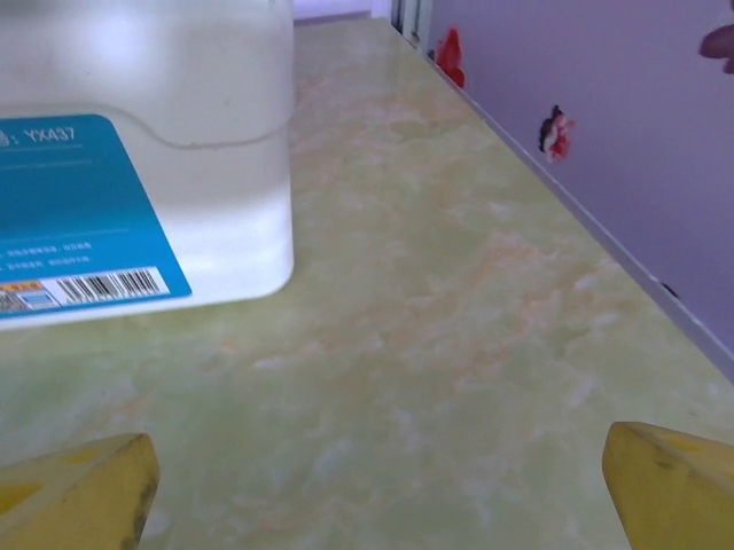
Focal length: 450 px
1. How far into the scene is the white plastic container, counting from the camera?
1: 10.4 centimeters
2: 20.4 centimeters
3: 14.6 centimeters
3
